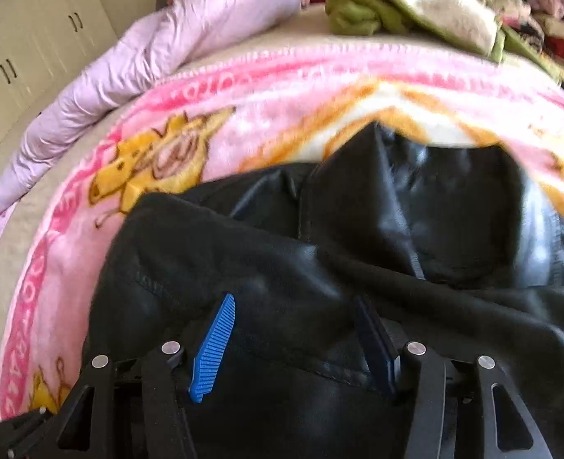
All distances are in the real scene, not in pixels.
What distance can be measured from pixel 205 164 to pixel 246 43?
58.2 cm

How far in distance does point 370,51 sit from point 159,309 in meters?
0.476

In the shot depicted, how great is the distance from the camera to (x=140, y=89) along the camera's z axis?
0.518 metres

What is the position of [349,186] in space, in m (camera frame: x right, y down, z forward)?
(0.040, -0.026, 0.147)

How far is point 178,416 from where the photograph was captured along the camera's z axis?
1.81 inches

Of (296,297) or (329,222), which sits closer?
(296,297)

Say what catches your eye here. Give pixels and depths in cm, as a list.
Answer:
- jacket [337,261]: 11.6 cm

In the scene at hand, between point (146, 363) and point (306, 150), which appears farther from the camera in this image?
point (306, 150)

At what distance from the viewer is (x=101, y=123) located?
20.43 inches

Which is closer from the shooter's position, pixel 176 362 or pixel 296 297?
pixel 176 362

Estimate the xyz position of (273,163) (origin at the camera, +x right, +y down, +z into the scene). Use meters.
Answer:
(-0.007, -0.057, 0.217)

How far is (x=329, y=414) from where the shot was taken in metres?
0.085

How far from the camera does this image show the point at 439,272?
0.377 feet

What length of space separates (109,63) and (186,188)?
1.928 feet

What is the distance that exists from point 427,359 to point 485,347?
51mm

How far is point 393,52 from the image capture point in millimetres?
337

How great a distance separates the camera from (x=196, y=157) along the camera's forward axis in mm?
251

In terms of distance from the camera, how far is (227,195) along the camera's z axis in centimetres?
16.8
